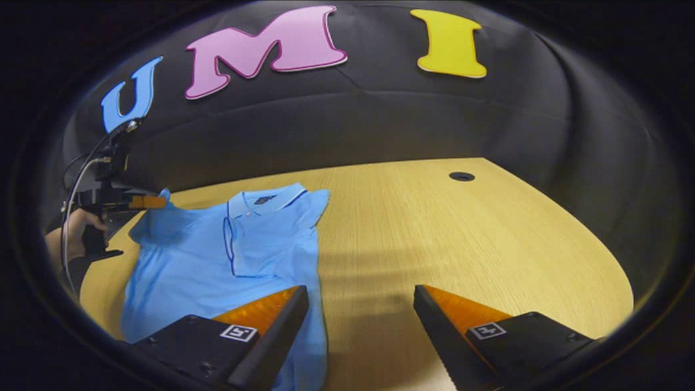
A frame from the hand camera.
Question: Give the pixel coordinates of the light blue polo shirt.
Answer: (223, 254)

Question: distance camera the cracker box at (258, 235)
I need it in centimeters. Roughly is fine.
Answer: not in the image

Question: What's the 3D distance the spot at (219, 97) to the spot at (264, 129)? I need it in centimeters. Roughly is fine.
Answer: about 17 cm

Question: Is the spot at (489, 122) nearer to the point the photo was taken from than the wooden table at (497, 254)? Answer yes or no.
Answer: no

